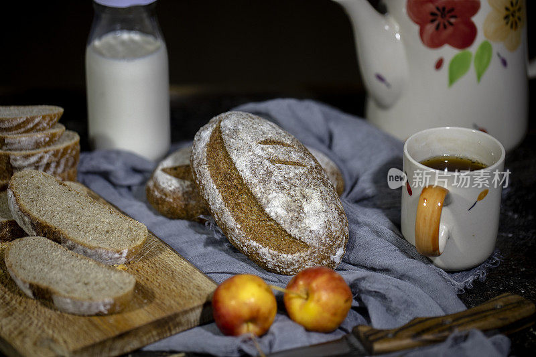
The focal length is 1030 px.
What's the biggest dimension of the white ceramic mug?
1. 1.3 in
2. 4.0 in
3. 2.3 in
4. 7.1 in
2. 4.0 in
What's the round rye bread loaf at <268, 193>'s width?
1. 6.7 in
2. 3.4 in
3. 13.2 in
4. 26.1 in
2. 3.4 in
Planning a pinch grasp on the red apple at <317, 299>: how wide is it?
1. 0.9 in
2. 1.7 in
2. 1.7 in
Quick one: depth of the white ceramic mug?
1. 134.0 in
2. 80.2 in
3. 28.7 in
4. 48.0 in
3. 28.7 in
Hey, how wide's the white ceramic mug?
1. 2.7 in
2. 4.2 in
1. 2.7 in
